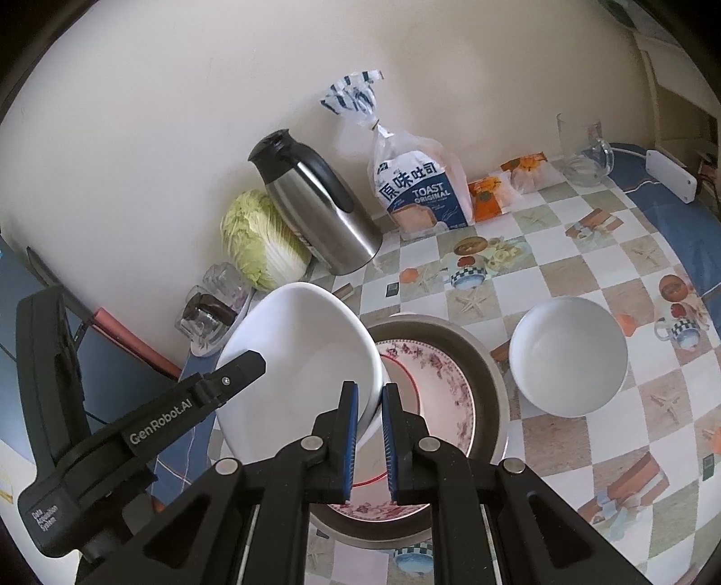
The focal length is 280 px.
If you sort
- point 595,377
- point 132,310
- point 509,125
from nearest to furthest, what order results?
point 595,377
point 509,125
point 132,310

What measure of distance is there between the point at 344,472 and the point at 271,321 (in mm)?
122

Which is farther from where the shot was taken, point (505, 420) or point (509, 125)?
point (509, 125)

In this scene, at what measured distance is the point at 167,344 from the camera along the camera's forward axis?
1.210 metres

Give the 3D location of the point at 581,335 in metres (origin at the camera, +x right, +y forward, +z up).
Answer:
(0.206, 0.204, -0.017)

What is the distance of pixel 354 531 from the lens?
0.180m

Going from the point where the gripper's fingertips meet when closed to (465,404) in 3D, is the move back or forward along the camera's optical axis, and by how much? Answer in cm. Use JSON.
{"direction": "forward", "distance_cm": 8.5}

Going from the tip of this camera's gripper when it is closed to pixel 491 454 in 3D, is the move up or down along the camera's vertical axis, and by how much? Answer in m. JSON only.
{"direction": "down", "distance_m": 0.065}

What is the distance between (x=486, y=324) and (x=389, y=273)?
186mm

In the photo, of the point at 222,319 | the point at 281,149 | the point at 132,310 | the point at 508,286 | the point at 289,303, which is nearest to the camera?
the point at 289,303

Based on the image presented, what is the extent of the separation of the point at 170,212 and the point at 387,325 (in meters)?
0.690

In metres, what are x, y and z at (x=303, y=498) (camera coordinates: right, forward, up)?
(-0.015, 0.056, -0.044)

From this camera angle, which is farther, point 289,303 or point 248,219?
point 248,219

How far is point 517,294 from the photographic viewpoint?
0.976 ft

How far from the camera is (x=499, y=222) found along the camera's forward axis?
1.225 ft

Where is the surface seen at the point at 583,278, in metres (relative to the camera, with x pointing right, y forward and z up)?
(0.261, 0.254, 0.046)

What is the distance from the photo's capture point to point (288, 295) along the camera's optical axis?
0.163 meters

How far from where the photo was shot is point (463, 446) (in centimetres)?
19.5

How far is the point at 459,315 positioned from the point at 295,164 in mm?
320

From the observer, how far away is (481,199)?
1.235ft

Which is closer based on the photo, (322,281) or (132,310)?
(322,281)

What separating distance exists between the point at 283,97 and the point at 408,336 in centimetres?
47.3

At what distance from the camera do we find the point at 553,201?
0.336 metres

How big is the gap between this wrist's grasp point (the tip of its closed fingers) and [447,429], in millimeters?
134

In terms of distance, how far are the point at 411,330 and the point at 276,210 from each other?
34.5cm

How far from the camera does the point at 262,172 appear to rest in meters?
0.373

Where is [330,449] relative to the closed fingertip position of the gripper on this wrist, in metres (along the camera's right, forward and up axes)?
(-0.012, -0.053, -0.003)
